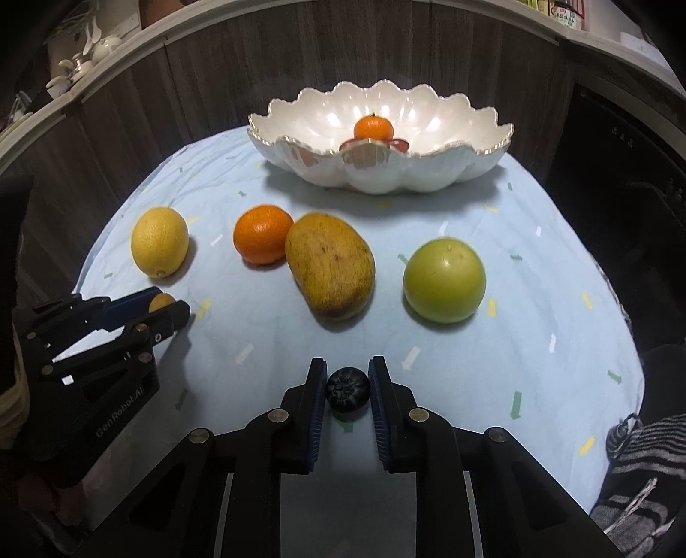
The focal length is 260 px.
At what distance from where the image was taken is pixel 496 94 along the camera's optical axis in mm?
424

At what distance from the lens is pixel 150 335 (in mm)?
113

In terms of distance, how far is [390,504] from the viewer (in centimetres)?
9.2

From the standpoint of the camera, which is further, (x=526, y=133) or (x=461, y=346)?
(x=526, y=133)

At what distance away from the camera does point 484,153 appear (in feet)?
0.541

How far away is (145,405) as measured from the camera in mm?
122

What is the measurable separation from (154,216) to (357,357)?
0.184 metres

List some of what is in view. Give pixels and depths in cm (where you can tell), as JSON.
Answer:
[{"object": "striped sleeve", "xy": [643, 463]}, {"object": "small black bumpy fruit", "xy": [347, 388], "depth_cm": 10.9}]

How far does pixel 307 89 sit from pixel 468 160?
0.271m

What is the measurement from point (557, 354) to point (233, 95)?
0.705m

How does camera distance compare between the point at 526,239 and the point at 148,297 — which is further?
the point at 526,239

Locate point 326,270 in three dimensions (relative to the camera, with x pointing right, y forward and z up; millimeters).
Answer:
(-11, 142, 13)

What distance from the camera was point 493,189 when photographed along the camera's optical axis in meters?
0.222

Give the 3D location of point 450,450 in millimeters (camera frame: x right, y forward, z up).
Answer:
(28, 59, -42)

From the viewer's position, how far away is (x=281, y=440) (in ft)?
0.228

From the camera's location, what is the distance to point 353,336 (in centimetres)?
14.7

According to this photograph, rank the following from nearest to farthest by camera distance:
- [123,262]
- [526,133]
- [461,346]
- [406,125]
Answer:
1. [461,346]
2. [123,262]
3. [406,125]
4. [526,133]

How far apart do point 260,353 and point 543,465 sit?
17.3cm
